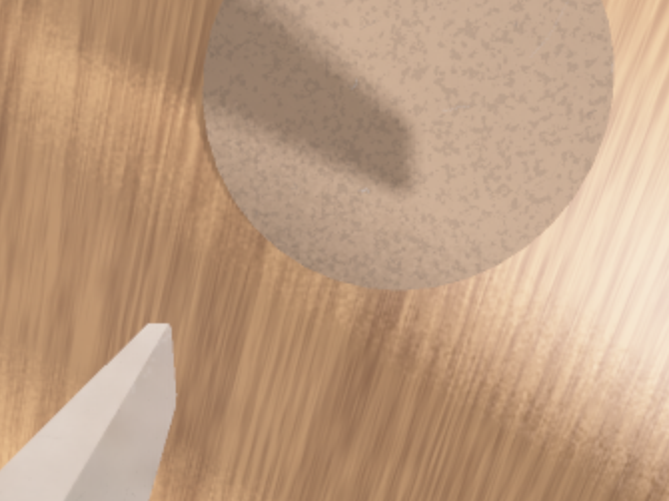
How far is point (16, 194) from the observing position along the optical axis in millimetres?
177

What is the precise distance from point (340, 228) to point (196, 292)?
0.044 metres

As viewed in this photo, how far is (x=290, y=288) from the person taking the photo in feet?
0.616

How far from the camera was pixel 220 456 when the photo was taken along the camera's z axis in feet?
0.662

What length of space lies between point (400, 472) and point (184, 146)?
0.114 m

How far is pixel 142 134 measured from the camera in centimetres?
17.4

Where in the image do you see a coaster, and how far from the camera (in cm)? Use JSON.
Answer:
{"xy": [408, 80], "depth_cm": 17.0}

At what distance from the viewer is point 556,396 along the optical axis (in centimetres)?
20.0

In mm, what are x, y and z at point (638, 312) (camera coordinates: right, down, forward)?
(83, 17, 194)

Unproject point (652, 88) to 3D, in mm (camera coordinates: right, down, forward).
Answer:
(79, -41, 177)

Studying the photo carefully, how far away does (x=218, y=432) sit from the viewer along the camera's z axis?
0.199 m

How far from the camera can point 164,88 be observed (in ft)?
0.562

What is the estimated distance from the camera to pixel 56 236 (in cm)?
18.1
